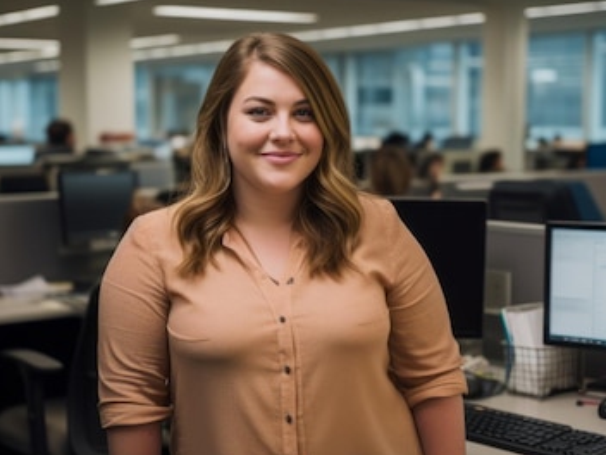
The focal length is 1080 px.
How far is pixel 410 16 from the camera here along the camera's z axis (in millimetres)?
12222

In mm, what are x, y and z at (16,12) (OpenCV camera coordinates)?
(-3014, -2252, 11451)

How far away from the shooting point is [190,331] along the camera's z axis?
1.52 metres

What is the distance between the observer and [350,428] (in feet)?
5.05

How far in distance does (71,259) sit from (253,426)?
2796mm

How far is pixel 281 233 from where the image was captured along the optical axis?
1.63 metres

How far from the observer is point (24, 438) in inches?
125

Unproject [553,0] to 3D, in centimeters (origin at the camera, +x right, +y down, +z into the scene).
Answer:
(247, -223, 1074)

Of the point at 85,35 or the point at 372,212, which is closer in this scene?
the point at 372,212

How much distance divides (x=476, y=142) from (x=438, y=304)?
38.8 feet

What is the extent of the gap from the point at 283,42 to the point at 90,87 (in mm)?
9219

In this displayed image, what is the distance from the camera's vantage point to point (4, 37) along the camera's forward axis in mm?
14140

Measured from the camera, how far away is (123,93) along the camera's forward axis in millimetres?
10695

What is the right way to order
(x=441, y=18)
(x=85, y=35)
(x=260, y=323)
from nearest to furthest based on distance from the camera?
(x=260, y=323)
(x=85, y=35)
(x=441, y=18)

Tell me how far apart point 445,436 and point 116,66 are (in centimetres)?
945

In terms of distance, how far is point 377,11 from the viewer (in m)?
11.7

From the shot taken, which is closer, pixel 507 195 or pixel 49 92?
pixel 507 195

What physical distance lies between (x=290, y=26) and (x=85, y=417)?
34.8 ft

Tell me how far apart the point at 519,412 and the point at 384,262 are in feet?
2.74

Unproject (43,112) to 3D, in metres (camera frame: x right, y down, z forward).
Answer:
(-5.62, -2.48, 23.56)

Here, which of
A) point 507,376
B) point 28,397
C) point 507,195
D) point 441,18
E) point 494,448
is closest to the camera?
point 494,448

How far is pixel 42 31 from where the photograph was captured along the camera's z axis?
1352 cm

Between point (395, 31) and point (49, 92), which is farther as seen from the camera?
point (49, 92)
